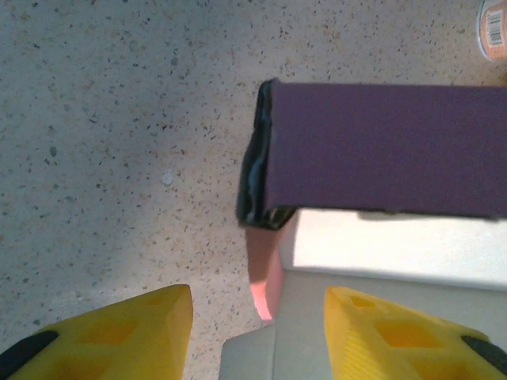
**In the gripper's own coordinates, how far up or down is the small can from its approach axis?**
3.1 in up

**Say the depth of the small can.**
approximately 10.5 in

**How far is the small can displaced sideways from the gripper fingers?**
8.0 in right

